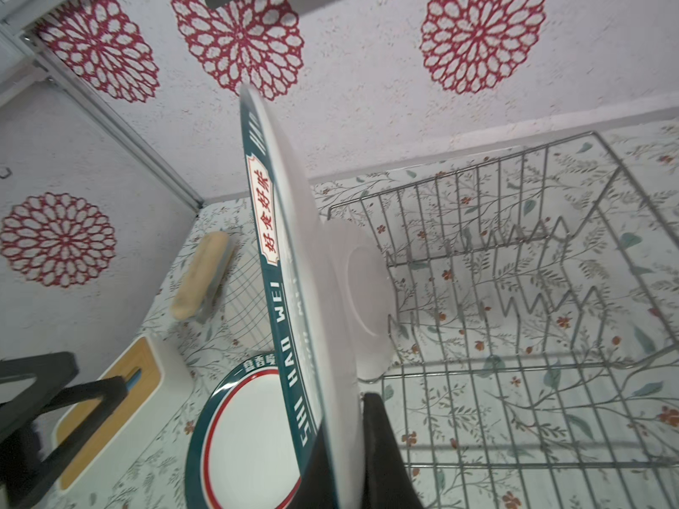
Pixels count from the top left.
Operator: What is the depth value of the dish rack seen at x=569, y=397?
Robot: 0.281 m
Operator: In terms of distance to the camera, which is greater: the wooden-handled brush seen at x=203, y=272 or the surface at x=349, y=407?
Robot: the wooden-handled brush seen at x=203, y=272
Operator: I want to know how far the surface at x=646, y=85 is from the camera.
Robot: 0.408 m
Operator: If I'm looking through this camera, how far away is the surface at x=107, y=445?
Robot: 0.415 m
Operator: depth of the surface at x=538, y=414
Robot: 0.285 m
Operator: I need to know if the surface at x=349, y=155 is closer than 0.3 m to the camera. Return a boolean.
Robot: false
